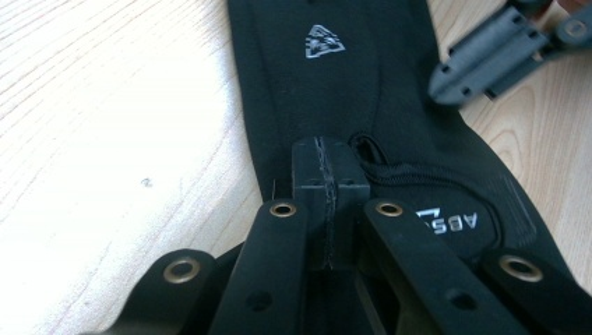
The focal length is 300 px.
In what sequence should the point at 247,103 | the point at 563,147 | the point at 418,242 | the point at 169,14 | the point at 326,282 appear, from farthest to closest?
the point at 563,147 → the point at 169,14 → the point at 247,103 → the point at 326,282 → the point at 418,242

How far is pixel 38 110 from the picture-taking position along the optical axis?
11.0 cm

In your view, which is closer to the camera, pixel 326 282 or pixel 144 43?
pixel 326 282

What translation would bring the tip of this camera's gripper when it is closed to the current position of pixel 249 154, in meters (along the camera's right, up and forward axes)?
(-0.028, 0.007, 0.003)

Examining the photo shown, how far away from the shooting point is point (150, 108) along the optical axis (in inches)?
4.71

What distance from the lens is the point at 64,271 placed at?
0.310 feet

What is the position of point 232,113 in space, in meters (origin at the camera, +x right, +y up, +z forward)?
(-0.026, 0.022, 0.123)

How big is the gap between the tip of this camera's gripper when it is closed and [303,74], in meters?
0.039

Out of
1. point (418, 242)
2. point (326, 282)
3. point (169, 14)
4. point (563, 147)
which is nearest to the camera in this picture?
point (418, 242)

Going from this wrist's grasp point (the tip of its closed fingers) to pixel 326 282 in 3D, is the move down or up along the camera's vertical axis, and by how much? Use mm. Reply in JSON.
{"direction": "down", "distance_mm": 33}

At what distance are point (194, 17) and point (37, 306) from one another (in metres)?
0.126

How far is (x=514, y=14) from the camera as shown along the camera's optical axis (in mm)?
108

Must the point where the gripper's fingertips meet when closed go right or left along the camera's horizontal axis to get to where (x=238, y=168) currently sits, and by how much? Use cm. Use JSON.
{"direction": "left", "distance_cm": 3.2}

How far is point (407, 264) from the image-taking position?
57 millimetres

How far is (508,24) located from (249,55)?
0.097 metres

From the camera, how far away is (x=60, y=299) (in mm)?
92

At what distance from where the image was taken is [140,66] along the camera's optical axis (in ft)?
0.411

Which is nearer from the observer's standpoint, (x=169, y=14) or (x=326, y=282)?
(x=326, y=282)

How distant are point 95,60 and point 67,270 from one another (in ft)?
0.266

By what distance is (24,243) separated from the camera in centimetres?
9.5

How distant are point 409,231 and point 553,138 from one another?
0.494ft

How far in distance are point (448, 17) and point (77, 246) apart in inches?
8.44

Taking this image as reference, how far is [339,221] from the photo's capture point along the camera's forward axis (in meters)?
0.083

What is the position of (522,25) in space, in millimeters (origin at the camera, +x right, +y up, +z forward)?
(81, 51, 107)

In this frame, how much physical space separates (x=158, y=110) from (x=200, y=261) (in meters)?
0.080

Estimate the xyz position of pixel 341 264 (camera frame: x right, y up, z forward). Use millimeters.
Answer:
(13, -27, 85)

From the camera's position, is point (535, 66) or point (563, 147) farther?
point (563, 147)
